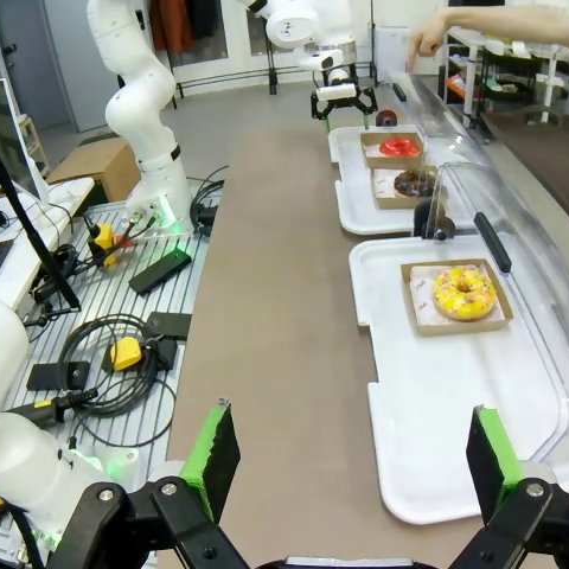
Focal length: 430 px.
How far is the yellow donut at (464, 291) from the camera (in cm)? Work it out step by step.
True size ≈ 9.3 cm
Opposite edges: (434, 293), (496, 293)
Size in pixels = 496 - 434 = 62 px
Depth = focal length · true size / size in pixels = 430 · 9.3 / 62 = 64.5 cm
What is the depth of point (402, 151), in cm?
93.0
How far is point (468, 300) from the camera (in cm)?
59.4
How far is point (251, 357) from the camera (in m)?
0.59
